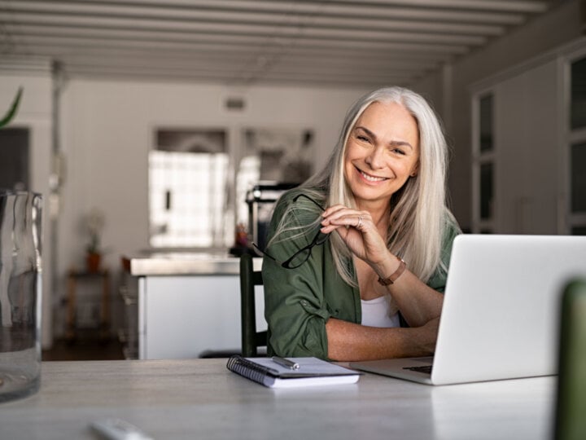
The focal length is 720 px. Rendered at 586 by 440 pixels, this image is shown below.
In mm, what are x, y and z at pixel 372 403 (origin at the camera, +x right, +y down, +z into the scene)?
(122, 282, 1112)

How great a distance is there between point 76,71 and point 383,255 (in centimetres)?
729

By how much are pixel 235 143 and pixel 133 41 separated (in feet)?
7.27

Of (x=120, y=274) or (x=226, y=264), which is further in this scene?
(x=120, y=274)

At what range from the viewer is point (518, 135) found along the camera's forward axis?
5371 mm

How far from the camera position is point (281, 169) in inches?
355

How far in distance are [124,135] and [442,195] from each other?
24.0 ft

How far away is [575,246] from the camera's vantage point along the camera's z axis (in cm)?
127

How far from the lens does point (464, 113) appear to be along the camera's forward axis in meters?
7.63

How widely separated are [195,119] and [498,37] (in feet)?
12.3

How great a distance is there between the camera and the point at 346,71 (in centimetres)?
829

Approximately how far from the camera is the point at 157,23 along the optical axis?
20.9ft

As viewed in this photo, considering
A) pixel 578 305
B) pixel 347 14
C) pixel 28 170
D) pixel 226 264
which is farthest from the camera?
pixel 28 170

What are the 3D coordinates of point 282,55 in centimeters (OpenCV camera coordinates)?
(-11, -172, 760)

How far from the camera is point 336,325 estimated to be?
5.56ft

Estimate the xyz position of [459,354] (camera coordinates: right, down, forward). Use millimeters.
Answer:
(284, 230, 1236)

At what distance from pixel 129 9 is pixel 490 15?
306cm

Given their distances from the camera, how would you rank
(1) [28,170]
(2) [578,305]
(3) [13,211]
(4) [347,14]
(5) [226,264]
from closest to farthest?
(2) [578,305], (3) [13,211], (5) [226,264], (4) [347,14], (1) [28,170]

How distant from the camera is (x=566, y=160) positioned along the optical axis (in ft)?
15.6

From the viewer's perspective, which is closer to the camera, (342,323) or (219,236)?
(342,323)

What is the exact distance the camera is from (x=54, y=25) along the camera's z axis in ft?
21.3

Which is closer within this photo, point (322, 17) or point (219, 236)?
point (322, 17)

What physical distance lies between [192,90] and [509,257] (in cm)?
802
